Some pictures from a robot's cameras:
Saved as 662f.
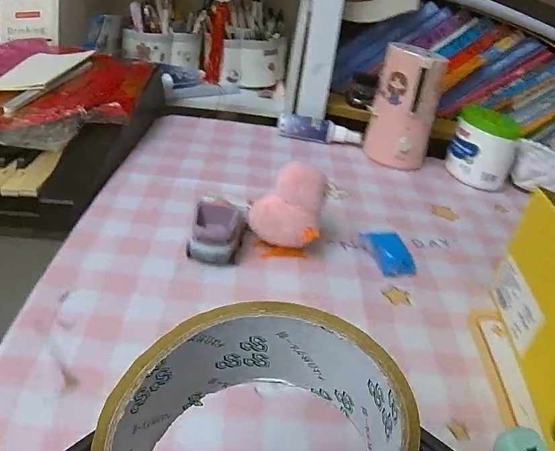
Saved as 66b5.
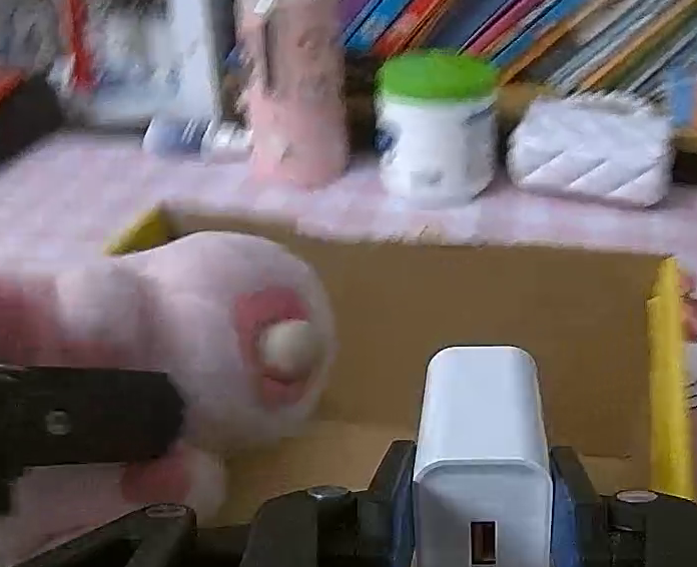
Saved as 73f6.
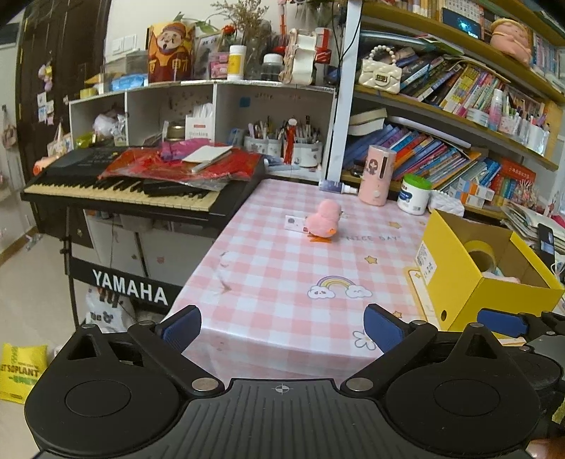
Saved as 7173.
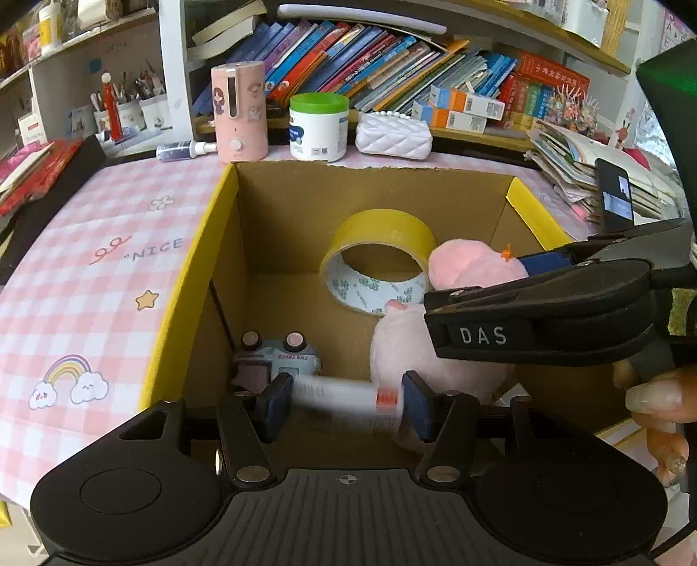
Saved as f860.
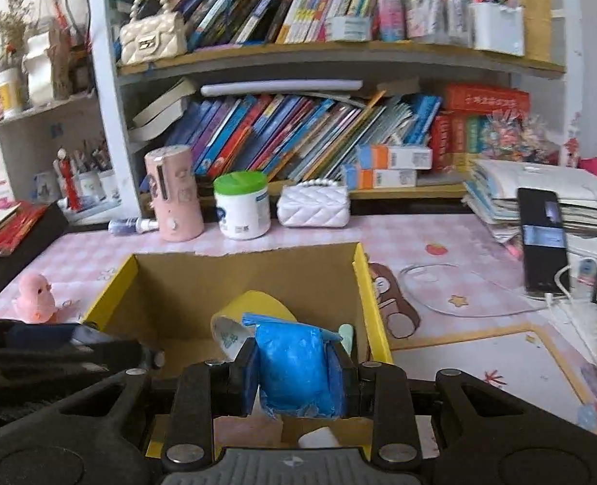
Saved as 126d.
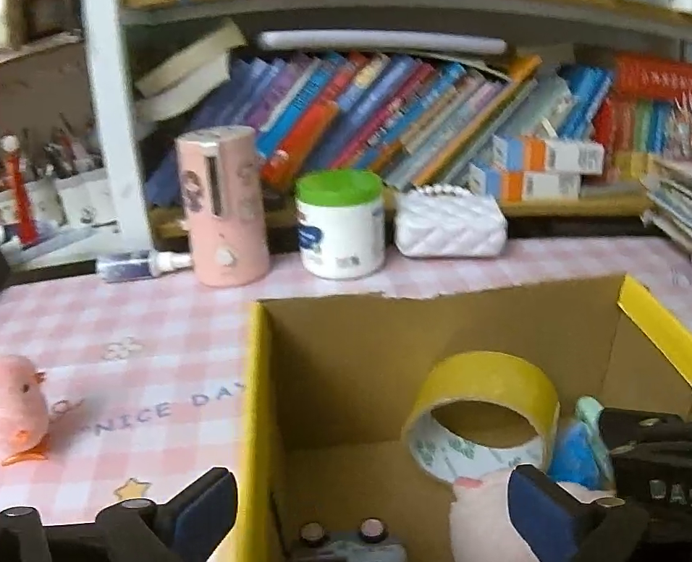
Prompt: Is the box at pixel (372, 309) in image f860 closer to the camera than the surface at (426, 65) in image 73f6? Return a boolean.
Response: True

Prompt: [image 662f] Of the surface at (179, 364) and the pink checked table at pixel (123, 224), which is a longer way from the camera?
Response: pink checked table at pixel (123, 224)

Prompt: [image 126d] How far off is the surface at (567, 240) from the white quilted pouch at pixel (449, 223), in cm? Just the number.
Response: 19.2

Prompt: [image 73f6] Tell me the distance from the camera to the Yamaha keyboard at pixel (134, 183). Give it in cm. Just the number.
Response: 64.3

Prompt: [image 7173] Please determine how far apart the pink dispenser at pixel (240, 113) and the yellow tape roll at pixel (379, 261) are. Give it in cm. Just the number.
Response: 32.2

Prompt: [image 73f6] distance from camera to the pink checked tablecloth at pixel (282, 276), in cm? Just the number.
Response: 42.5

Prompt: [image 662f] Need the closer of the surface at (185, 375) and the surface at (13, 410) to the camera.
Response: surface at (185, 375)

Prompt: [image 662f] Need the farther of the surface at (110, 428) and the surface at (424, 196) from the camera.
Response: surface at (424, 196)

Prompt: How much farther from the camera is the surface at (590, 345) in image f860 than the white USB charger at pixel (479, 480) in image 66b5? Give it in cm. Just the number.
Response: 20.9

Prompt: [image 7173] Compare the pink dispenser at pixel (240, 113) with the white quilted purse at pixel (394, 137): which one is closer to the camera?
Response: pink dispenser

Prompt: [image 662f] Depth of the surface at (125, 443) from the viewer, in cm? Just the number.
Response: 11.3

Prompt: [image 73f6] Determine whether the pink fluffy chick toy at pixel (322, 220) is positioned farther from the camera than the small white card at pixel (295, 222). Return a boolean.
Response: False

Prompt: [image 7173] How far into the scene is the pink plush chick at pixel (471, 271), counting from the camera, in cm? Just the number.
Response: 17.8

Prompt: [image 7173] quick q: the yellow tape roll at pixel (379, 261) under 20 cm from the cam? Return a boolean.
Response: False

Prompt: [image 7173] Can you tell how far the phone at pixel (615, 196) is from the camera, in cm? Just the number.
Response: 36.8

